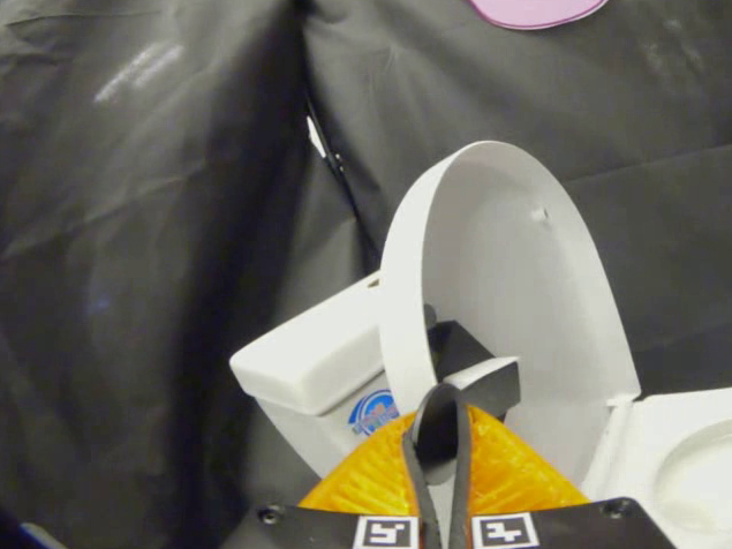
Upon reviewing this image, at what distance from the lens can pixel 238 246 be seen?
0.495 m

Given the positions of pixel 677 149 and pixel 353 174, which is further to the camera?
pixel 353 174

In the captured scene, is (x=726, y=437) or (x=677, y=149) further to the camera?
(x=677, y=149)

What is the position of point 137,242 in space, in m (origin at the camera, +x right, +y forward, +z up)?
(-0.265, 0.373, 0.038)

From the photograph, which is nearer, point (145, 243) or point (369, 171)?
point (145, 243)

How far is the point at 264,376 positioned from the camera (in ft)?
0.805

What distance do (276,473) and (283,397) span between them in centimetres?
31.0

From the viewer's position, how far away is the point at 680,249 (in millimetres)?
466

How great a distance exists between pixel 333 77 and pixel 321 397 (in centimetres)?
62.6

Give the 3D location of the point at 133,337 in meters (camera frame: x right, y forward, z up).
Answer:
(-0.261, 0.352, -0.078)

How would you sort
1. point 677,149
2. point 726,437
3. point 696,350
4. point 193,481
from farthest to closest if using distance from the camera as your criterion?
point 696,350 → point 677,149 → point 193,481 → point 726,437

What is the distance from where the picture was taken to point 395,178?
0.637 metres

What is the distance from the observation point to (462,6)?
47.6 cm

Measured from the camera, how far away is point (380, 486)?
90 mm

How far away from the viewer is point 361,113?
0.617m

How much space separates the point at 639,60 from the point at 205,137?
659 mm

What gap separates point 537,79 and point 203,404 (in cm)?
71.4

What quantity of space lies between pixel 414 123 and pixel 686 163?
467 millimetres

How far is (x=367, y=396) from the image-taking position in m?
0.236

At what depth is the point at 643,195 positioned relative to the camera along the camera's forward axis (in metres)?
0.468

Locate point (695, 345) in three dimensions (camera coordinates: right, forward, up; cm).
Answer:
(60.9, 50.0, -16.6)

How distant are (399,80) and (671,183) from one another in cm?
50.4

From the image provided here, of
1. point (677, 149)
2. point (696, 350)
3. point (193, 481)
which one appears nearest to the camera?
point (193, 481)
